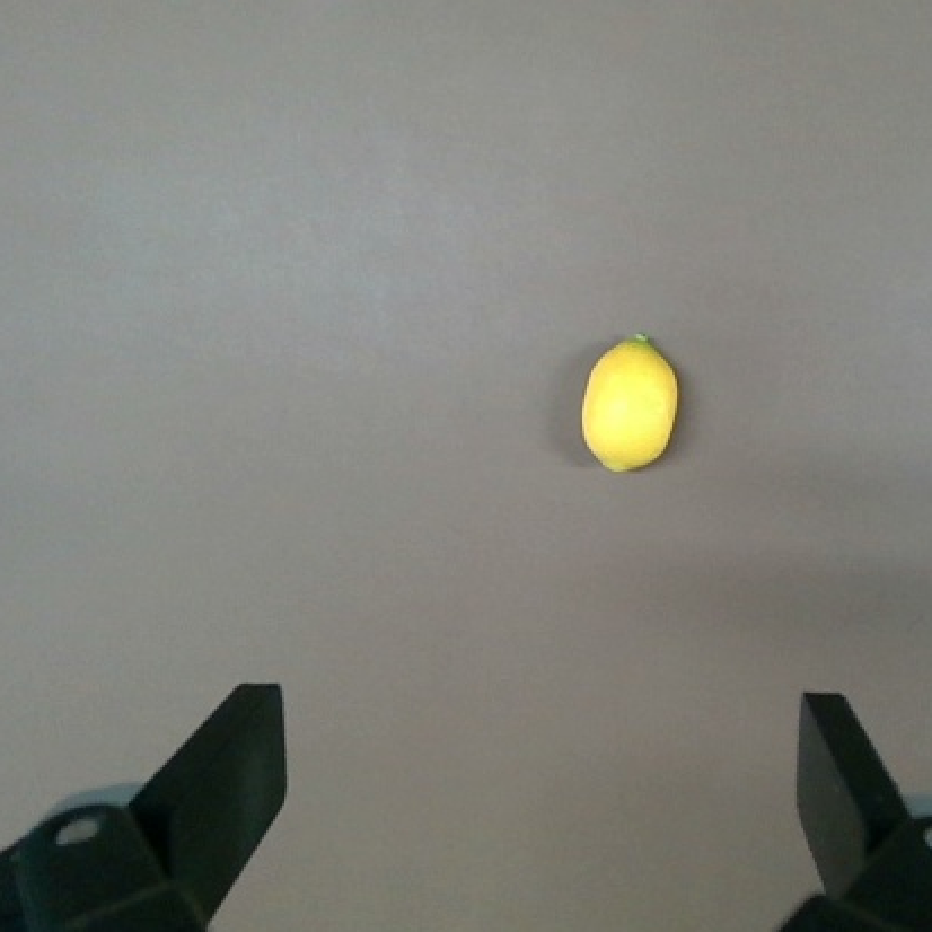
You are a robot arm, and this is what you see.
What sign is the lemon's horizontal offset from centre if leftward counts as positive, negative or positive?
negative
Which direction of camera yaw, right or left, would bring the lemon closer to the middle of the image?
right
